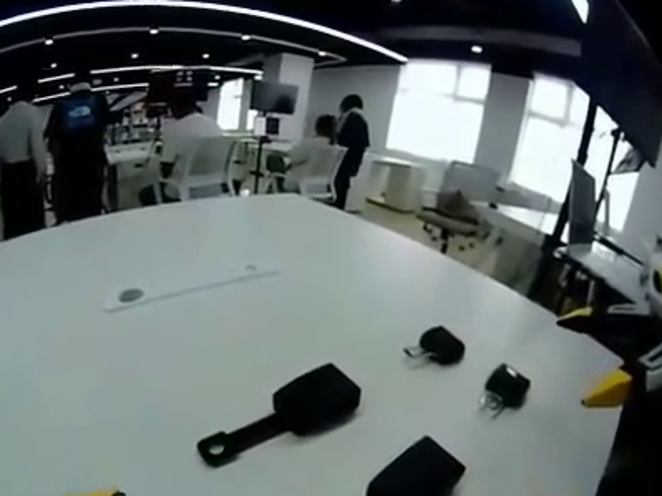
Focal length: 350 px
* **depth at point column 516, row 461 (metres):** 0.261
* **estimated depth of point column 523, row 337 (metres):** 0.509
* **closer to viewer point column 495, row 241 vs point column 467, row 209:** point column 495, row 241
* **less depth (point column 256, row 410 vs point column 241, row 40):** point column 256, row 410
* **distance from camera to point column 234, row 438 (metres):** 0.250
* **real distance point column 241, row 40 to point column 234, row 438 (metres):** 6.667
